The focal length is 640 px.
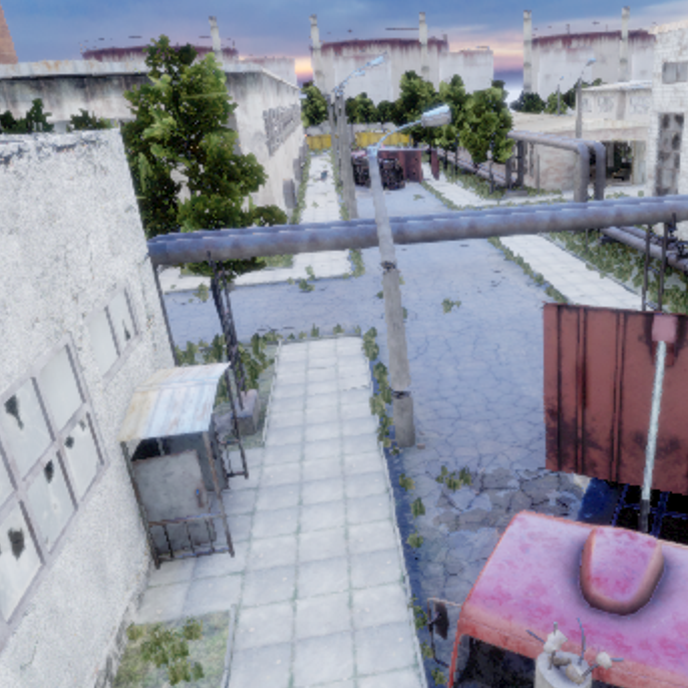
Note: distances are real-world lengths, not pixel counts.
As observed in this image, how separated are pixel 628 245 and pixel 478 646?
28808 millimetres

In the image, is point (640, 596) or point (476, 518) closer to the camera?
point (640, 596)

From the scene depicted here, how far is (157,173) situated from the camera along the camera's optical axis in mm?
20896

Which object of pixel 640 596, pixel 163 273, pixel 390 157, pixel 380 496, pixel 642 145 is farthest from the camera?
pixel 390 157

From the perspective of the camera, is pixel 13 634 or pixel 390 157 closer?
pixel 13 634

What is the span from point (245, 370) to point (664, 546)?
17869 millimetres

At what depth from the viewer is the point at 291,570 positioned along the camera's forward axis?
12718 millimetres

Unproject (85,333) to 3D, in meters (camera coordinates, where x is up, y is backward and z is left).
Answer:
(0.14, -11.70, 4.18)

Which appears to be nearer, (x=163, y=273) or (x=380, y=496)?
(x=380, y=496)

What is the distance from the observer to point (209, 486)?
15.7 meters

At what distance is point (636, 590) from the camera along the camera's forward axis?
5643mm

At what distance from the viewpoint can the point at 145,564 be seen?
13007 mm

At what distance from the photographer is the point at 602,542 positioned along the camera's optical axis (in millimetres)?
6211

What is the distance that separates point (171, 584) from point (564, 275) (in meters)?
23.5

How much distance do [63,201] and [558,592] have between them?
9821 mm

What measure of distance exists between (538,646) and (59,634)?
22.2 ft

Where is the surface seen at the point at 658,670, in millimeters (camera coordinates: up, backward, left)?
(-2901, -5173, -2784)

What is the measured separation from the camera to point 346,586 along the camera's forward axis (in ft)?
39.5

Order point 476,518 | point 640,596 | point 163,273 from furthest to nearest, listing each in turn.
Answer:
point 163,273 > point 476,518 > point 640,596

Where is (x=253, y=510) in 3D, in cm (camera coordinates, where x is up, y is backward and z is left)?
(-376, -1486, 190)

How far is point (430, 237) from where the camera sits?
1663 cm

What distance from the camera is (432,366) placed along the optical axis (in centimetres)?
2142

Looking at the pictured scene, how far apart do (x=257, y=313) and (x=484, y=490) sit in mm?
16834
